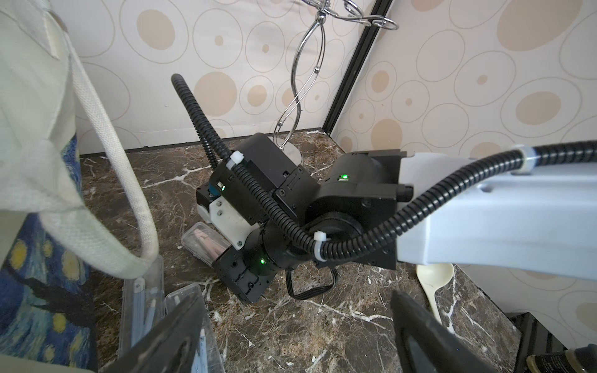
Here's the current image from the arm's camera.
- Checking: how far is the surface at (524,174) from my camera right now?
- around 4.3 in
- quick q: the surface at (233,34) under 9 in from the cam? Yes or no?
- no
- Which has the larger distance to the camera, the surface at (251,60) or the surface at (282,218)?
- the surface at (251,60)
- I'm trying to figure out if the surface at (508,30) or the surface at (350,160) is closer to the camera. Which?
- the surface at (350,160)
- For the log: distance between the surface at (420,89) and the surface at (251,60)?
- around 17.6 in
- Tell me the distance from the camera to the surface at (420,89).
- around 22.0 in
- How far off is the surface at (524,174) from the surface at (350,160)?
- around 3.9 in
